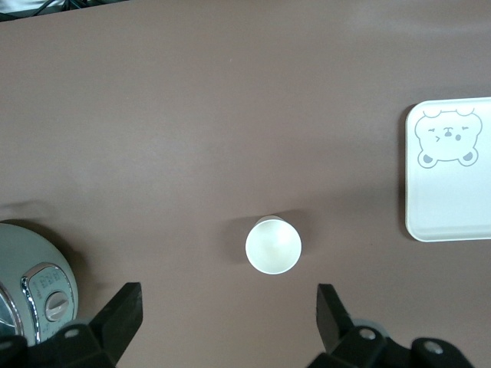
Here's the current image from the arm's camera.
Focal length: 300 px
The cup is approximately 7.9 cm in width.
